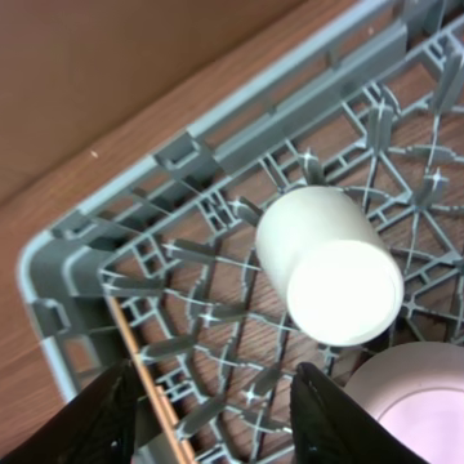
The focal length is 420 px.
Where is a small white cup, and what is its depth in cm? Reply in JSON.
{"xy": [328, 264], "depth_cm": 19.5}
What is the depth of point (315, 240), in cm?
20.0
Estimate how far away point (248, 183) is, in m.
0.36
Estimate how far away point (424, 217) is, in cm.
30.0
